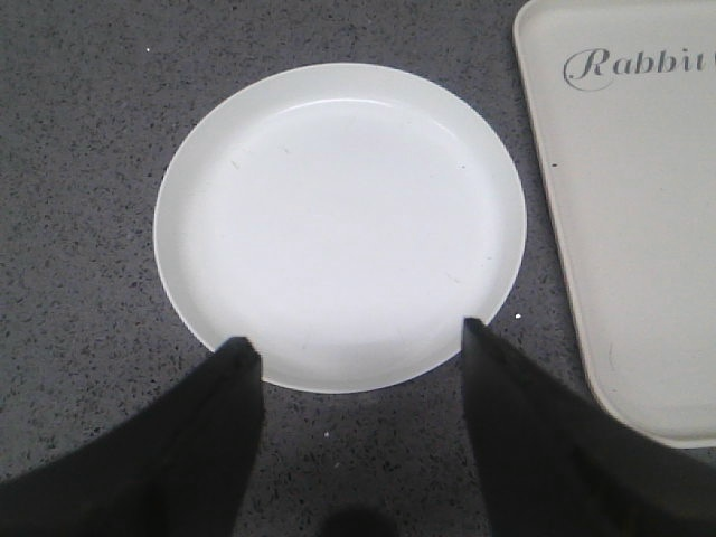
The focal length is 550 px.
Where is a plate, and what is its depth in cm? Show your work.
Position in the image: (339, 215)
Edges: (154, 228), (525, 228)
Apparent size = 525 − 154 = 371 px
True size ≈ 18.3 cm
Distance from the camera = focal length × true size / apparent size = 550 × 18.3 / 371 = 27.1 cm
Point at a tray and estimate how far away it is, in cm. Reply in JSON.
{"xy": [620, 73], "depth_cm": 32.7}
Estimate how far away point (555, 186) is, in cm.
29.6
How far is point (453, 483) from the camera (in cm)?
23.5
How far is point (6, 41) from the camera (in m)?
0.360
